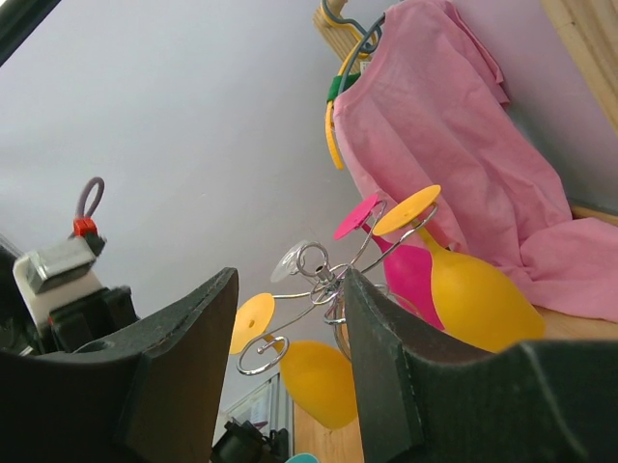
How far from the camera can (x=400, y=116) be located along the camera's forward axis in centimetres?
58.7

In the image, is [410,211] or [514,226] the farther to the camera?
[514,226]

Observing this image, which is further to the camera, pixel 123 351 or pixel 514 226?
pixel 514 226

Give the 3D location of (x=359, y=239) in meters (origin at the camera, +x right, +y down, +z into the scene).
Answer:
(0.126, 0.025, 0.887)

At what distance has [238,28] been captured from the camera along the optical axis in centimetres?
75.1

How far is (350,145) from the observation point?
53.3cm

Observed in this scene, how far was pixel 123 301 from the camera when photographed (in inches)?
13.22

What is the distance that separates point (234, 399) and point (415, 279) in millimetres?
760

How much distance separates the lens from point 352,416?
43.2 centimetres

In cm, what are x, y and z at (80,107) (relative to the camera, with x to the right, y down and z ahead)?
(-47.3, -25.5, 77.9)

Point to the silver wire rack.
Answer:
(311, 260)

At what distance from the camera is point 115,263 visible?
87.9cm

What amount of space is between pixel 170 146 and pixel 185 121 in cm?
6.4

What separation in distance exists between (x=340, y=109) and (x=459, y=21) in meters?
0.318

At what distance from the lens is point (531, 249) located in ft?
2.067

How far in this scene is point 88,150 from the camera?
80.4 centimetres

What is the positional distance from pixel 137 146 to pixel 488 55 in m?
0.715

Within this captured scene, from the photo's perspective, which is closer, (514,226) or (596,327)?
(596,327)
